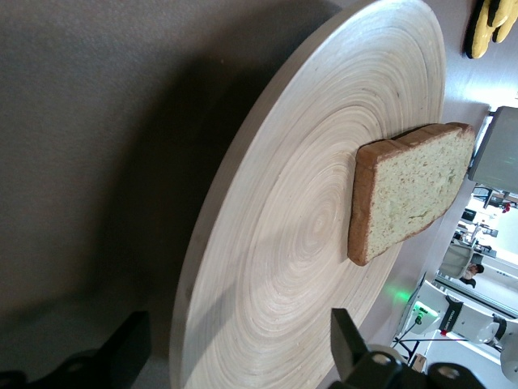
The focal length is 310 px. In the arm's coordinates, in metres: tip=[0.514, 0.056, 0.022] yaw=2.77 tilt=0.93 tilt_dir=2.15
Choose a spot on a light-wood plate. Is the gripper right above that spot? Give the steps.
Light-wood plate: at (267, 271)
Where the gripper would land: (231, 308)
Error right in the image ≈ 0.039 m
Error up in the image ≈ -0.009 m (as if seen from straight overhead; perspective puts the point's pixel above the landing spot)
Image right, in the arm's axes = (cos(yaw), sin(yaw)) = (cos(2.77), sin(2.77)) = (-0.932, 0.363)
Image up, in the arm's axes = (-sin(yaw), cos(yaw)) = (-0.363, -0.932)
Move = error right × image right + error up × image up = 0.039 × (-0.932, 0.363) + (-0.009) × (-0.363, -0.932) = (-0.033, 0.023) m
Goal = tip + move = (0.514, 0.056) + (-0.033, 0.023) = (0.481, 0.079) m
Length of the move = √((-0.033)² + 0.023²) = 0.040 m
Lined up (within 0.02 m)? 0.040 ≥ 0.02, so no
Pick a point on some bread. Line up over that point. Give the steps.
Bread: at (409, 176)
Where the gripper would land: (231, 308)
Error right in the image ≈ 0.185 m
Error up in the image ≈ 0.011 m
Image right, in the arm's axes = (cos(yaw), sin(yaw)) = (cos(2.77), sin(2.77)) = (-0.932, 0.363)
Image up, in the arm's axes = (-sin(yaw), cos(yaw)) = (-0.363, -0.932)
Move = error right × image right + error up × image up = 0.185 × (-0.932, 0.363) + 0.011 × (-0.363, -0.932) = (-0.176, 0.057) m
Goal = tip + move = (0.514, 0.056) + (-0.176, 0.057) = (0.338, 0.113) m
Length of the move = √((-0.176)² + 0.057²) = 0.185 m
Already lined up (within 0.02 m)? 0.185 ≥ 0.02, so no
